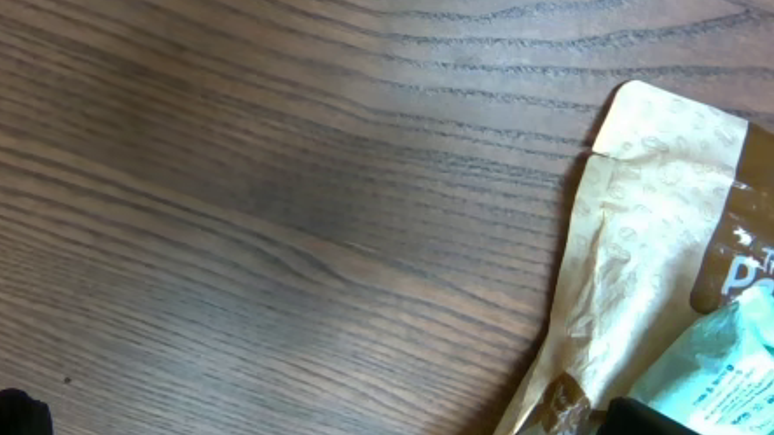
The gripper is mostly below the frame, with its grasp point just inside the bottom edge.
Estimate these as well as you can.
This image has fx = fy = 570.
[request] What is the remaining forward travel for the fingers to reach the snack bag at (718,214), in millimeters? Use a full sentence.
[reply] For the fingertips to be even with the snack bag at (718,214), the arm must advance 100 mm.
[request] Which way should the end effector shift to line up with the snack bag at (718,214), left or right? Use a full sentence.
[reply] To line up with the snack bag at (718,214), the gripper must shift right.
